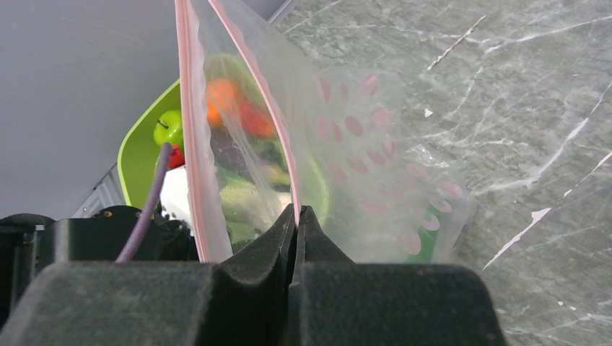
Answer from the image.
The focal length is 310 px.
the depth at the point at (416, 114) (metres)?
0.430 metres.

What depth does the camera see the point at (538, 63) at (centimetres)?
38.6 centimetres.

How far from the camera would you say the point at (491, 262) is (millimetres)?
353 millimetres.

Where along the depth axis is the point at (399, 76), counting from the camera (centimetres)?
45.4 centimetres.

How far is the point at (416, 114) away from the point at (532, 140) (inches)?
5.5 inches.

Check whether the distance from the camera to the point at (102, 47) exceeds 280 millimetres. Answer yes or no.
Yes.

